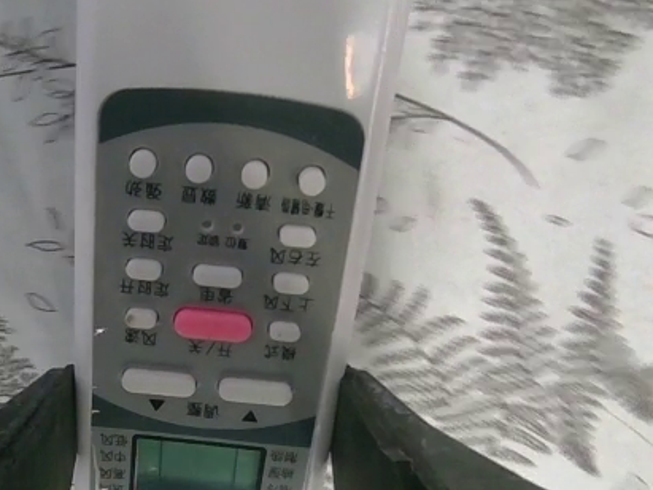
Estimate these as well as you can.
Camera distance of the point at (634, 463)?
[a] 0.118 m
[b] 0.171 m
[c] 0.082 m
b
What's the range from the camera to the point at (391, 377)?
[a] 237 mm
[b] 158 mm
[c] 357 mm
b
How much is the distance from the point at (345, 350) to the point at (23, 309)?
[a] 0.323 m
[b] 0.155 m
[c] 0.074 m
c
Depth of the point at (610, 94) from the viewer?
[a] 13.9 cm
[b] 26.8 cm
a
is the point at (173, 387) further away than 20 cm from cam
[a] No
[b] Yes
a
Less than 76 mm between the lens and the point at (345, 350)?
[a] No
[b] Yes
a
